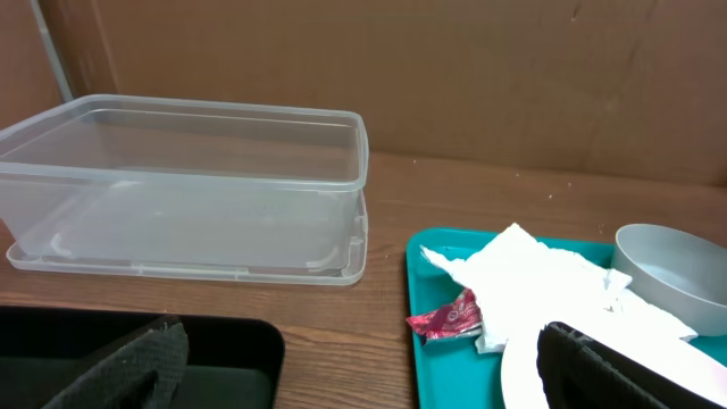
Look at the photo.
**Question:** Considering only the image, should the white napkin at pixel column 531, row 282 be slid left or right to align with the gripper?
1: right
2: left
**Answer:** 2

**Question:** which way from the jaws is the teal tray at pixel column 458, row 374 in the image, right or left?
1: right
2: left
**Answer:** 1

**Question:** So the gripper's too far from the teal tray at pixel column 458, row 374 — which way should it move in the image, up or down?
1: up
2: down
**Answer:** 2

